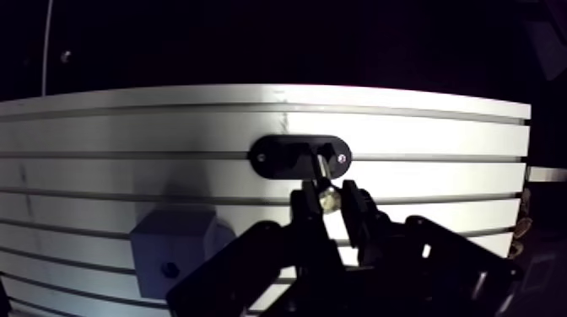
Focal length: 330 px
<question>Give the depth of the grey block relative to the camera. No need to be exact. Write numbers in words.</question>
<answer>Two hundred eighty millimetres.</answer>
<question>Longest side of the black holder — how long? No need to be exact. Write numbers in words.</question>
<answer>One hundred seven millimetres.</answer>
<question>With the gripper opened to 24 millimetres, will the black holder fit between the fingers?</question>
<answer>No.</answer>
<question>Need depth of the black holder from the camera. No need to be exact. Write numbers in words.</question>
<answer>Three hundred twenty-one millimetres.</answer>
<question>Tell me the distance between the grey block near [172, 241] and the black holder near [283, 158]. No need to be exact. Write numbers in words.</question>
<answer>One hundred thirty-four millimetres.</answer>
